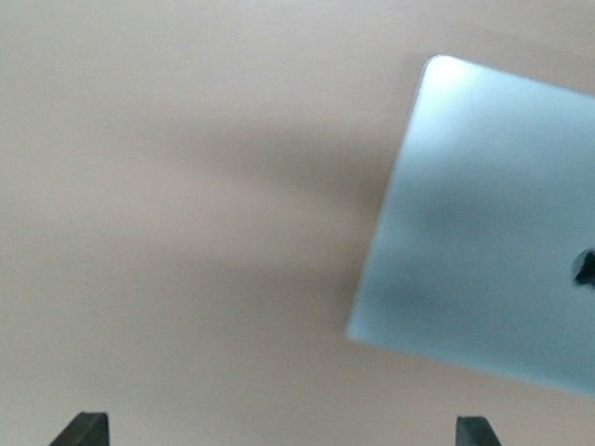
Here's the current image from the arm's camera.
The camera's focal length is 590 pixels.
| farthest of the spot at pixel (381, 407) and the spot at pixel (412, 120) | the spot at pixel (381, 407) |
| the spot at pixel (204, 161) camera range | 15.8 inches |
| the spot at pixel (5, 14) depth from viewpoint | 14.8 inches |
| the spot at pixel (393, 405) depth | 17.8 inches |
| true distance the spot at pixel (381, 407) to the spot at pixel (5, 14) | 15.0 inches |
| point-to-point distance the spot at pixel (113, 369)–the spot at pixel (204, 161) | 7.1 inches |
| the spot at pixel (393, 405) to the spot at pixel (412, 120) dist | 8.6 inches |
| the spot at pixel (254, 346) range from camera | 17.4 inches |
